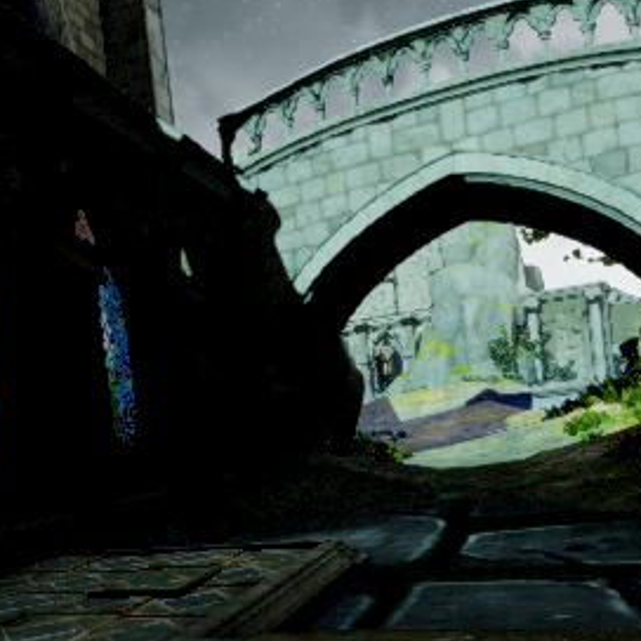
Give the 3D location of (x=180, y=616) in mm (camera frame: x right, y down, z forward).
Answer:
(-922, 1951, 4660)

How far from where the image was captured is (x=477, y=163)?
48.5 feet

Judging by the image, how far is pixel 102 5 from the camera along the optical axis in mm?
17162

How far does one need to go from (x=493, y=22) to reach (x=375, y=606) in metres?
12.3

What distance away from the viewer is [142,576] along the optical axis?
5.80m

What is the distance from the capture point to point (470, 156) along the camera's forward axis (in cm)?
1482

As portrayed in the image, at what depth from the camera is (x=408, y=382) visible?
162 ft

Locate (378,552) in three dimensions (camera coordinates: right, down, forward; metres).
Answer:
(0.60, 2.49, 7.93)

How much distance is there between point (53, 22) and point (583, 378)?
41.5 metres

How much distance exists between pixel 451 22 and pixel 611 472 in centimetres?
861

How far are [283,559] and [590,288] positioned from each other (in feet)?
153

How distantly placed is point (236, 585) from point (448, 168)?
429 inches

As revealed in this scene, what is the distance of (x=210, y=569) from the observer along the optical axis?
5.87 metres

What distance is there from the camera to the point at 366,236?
1531 centimetres

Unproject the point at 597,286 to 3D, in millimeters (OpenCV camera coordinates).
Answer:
(16328, -1553, 49990)

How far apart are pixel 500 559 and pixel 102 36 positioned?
47.6 feet

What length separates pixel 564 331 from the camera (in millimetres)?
50370

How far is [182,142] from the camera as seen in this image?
476 inches
